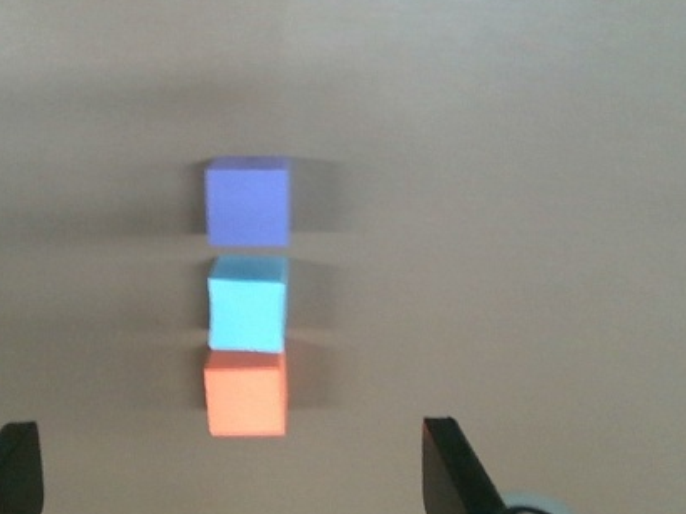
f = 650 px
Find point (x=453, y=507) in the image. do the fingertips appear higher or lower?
higher
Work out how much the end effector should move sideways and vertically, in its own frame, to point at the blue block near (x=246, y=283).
left by 0.8 cm, down by 5.0 cm
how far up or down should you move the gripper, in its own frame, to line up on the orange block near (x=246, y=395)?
down by 14.6 cm
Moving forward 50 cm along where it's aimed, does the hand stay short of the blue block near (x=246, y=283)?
no
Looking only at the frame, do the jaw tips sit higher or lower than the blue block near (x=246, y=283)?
lower
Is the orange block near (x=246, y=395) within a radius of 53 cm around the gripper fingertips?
yes
